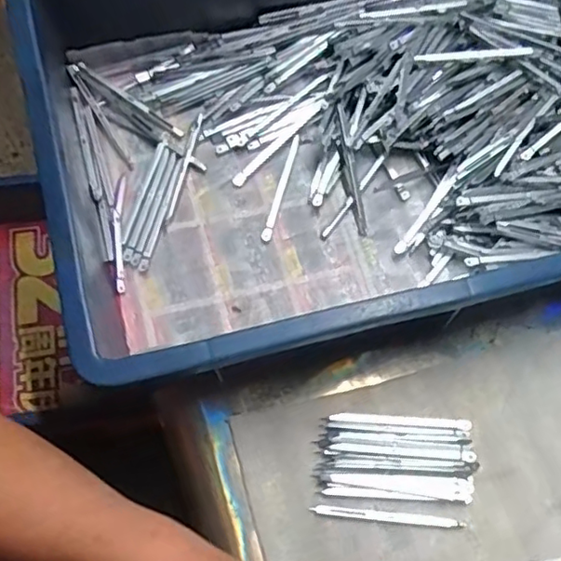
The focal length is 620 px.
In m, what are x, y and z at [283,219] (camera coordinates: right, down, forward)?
(0.003, -0.040, 0.439)

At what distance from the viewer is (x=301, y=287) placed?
41.8 centimetres

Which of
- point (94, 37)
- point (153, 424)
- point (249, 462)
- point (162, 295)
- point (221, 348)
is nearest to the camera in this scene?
point (221, 348)

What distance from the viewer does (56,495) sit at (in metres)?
0.27

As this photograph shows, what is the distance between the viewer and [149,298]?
1.356ft

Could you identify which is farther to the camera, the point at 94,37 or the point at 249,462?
the point at 94,37

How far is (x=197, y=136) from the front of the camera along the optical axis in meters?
0.46

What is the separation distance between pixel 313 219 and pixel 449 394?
15.3 centimetres

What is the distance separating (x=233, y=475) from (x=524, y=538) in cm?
18.1

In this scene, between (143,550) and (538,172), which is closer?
(143,550)

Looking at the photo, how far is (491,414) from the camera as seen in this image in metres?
0.38

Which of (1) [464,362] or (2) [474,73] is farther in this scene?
(2) [474,73]

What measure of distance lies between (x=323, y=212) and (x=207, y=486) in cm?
20.1

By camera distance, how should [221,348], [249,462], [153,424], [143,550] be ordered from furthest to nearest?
[153,424], [249,462], [221,348], [143,550]

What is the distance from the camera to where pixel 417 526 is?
0.35m

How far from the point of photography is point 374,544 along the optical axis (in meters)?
0.35

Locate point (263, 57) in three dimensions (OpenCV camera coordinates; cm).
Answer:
(-1.0, -15.6, 47.8)

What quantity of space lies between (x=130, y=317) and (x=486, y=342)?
0.23 meters

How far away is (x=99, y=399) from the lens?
0.67 metres

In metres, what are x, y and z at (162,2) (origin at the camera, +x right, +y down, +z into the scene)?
(-0.076, -0.180, 0.456)

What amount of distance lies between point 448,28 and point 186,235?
0.790ft

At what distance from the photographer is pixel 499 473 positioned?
1.188 ft

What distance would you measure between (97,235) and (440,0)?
295 mm
